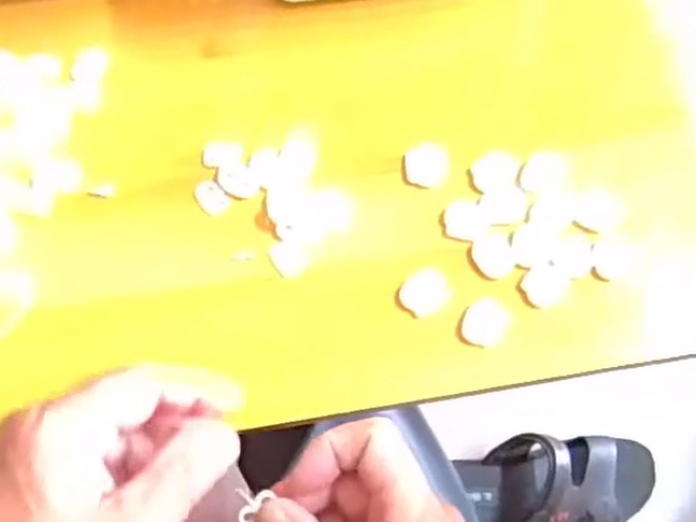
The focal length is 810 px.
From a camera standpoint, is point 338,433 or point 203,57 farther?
point 203,57

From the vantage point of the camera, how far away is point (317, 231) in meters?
0.423

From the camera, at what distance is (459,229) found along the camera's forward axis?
16.84 inches

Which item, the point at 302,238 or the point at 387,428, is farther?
the point at 302,238

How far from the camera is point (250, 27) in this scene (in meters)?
0.469

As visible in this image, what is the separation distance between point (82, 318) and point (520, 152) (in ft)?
0.809

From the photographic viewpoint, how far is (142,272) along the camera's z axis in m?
0.416

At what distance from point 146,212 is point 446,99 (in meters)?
0.175

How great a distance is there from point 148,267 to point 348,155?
0.398 feet

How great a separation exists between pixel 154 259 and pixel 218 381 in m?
0.112

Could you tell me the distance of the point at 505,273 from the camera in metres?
0.418

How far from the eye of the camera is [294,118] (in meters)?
0.444

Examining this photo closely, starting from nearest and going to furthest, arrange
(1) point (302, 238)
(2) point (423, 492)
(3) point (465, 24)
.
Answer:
(2) point (423, 492)
(1) point (302, 238)
(3) point (465, 24)

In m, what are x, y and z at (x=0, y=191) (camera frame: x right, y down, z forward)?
(-0.178, -0.036, 0.414)

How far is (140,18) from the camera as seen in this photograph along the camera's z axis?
46.6 centimetres

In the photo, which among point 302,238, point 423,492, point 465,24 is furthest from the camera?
point 465,24

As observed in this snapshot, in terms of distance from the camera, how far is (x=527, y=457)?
2.788 ft

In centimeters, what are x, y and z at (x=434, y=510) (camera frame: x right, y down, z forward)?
(3.4, 9.9, 31.7)

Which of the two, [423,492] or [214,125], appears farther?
[214,125]

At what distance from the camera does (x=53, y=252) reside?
1.357 ft

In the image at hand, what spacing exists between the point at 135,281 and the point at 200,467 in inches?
5.46

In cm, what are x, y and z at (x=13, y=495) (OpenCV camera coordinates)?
(-11.6, 8.1, 27.5)

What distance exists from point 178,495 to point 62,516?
0.043 m
